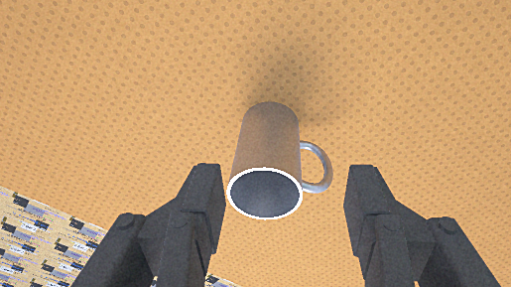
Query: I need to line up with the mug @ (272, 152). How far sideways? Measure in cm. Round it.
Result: left 1
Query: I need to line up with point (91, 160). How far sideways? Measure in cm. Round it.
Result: left 26
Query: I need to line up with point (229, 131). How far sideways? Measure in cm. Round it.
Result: left 7
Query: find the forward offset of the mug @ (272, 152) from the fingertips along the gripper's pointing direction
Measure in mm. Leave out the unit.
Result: 131
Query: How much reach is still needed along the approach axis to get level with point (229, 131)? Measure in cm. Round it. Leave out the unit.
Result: 22
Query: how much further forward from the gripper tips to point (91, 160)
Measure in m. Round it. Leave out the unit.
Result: 0.22
